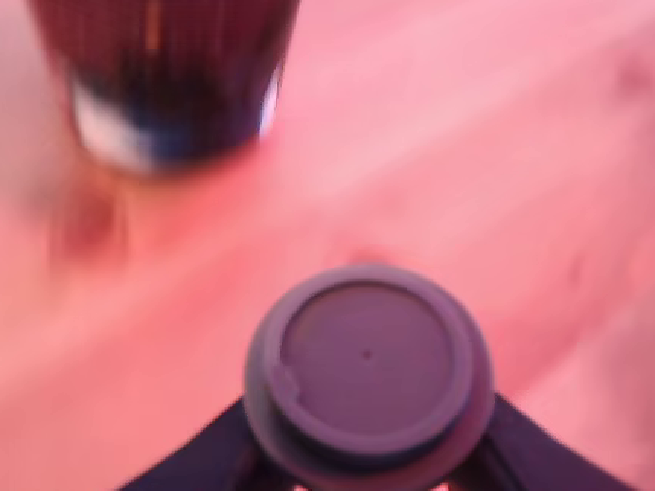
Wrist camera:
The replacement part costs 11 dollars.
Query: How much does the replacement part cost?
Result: 11 dollars
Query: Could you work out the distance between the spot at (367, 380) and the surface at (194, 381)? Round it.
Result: Around 0.10 meters
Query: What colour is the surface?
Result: Pinkish red
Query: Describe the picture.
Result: A gripper holds a round, dark object with a raised rim above a pinkish wood-like surface, with a blurry dark reddish object at the top left.
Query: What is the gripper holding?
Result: A round, dark purplish-grey object with a raised rim
